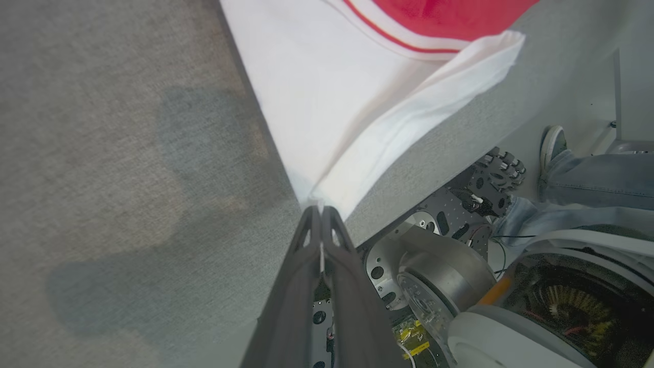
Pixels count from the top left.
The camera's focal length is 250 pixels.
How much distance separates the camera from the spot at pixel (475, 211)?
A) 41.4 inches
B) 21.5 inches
B)
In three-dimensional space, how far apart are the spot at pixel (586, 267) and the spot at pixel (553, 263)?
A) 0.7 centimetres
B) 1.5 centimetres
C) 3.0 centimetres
C)
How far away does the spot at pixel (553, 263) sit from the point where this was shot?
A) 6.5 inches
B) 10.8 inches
B)
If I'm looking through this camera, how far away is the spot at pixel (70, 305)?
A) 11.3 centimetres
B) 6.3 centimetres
A)
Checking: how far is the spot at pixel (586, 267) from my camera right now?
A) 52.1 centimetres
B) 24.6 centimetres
B)
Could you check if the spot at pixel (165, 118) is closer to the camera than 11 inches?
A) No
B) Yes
B)
